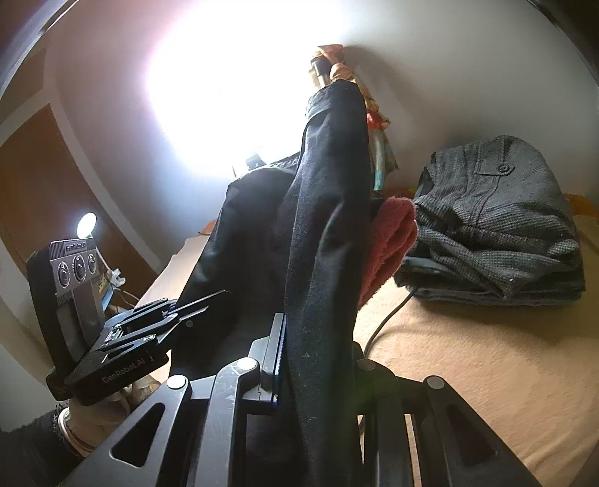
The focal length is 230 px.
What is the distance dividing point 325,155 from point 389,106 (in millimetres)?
346

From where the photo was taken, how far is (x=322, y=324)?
78 mm

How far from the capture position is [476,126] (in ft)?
0.865

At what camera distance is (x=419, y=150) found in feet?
1.147

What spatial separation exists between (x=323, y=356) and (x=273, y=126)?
0.448 meters

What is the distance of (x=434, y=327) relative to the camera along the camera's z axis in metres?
0.206

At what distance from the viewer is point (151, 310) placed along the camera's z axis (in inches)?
6.44

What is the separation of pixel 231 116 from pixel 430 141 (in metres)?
0.393

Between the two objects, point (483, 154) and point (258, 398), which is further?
point (483, 154)

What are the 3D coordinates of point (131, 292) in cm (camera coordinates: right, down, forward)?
(-115.5, 23.3, 125.9)

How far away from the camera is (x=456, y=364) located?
0.558 feet

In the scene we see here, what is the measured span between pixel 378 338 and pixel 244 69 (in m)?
0.484

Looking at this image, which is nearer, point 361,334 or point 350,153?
point 350,153

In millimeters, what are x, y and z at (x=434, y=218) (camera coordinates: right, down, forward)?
(131, -39, 197)

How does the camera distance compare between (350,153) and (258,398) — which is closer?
(258,398)

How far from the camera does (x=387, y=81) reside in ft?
0.935

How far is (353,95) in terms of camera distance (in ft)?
0.314
